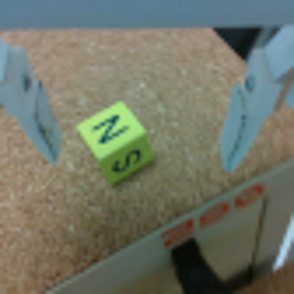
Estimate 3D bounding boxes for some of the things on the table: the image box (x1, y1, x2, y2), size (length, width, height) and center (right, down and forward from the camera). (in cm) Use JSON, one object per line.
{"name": "yellow letter cube", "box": [77, 102, 154, 182], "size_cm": [3.5, 3.3, 3.5], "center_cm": [-2.0, -0.1, 24.6]}

